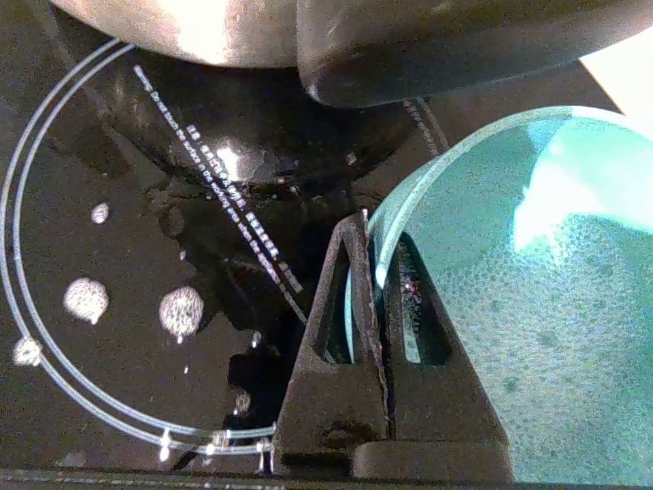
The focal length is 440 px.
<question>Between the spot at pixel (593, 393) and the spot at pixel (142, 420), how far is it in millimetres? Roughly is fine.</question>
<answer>Approximately 174mm.</answer>
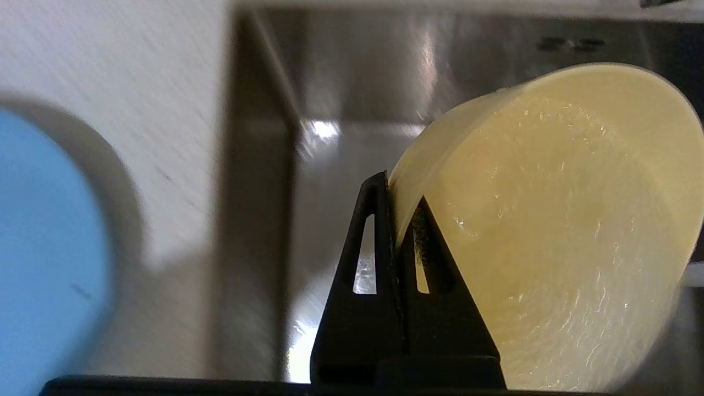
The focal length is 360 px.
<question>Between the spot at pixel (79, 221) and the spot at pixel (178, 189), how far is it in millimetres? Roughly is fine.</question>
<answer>Approximately 55mm.</answer>
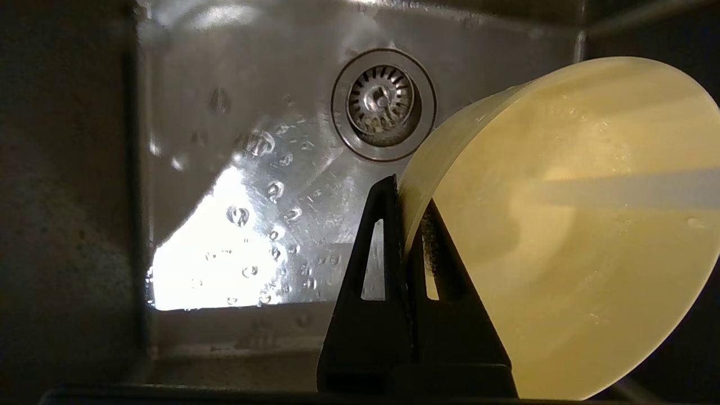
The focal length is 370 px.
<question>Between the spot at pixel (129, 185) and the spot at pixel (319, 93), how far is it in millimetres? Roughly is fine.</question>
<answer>Approximately 201mm.</answer>
